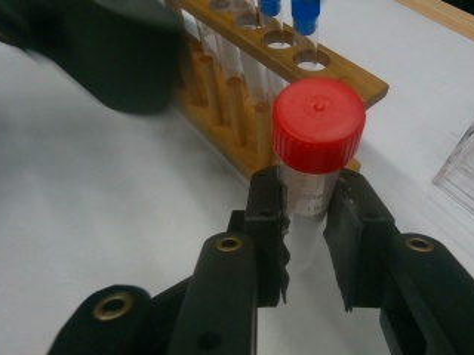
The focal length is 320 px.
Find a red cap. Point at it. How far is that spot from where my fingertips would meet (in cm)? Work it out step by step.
Where the fingertips would meet: at (299, 195), depth ≈ 11.2 cm
Red cap: at (319, 113), depth ≈ 5.9 cm
Forward = object depth - fingertip depth = 5.9 - 11.2 = -5.3 cm
Right of the fingertips ≈ 0.0 cm
Down from the fingertips ≈ -1.8 cm
Straight-line distance = sqrt(forward^2 + right^2 + down^2) = sqrt((-5.3)^2 + 0.0^2 + (-1.8)^2) = 5.6 cm
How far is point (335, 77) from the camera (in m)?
0.184
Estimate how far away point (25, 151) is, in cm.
25.9
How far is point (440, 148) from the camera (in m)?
0.269
